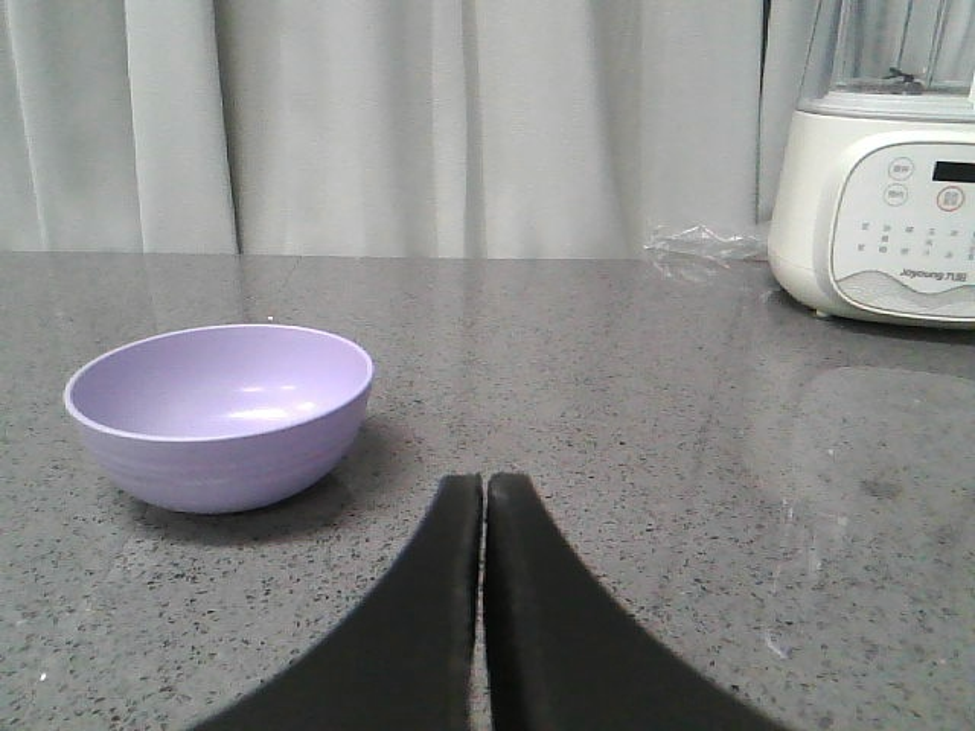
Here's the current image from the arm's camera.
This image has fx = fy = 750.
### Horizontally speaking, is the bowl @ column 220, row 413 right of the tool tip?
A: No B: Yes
A: No

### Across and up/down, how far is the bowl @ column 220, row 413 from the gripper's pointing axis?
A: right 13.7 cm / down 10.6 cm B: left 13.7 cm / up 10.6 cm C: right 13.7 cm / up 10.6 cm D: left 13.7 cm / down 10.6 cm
D: left 13.7 cm / down 10.6 cm

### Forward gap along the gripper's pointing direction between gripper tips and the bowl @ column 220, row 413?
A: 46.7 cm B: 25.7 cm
B: 25.7 cm

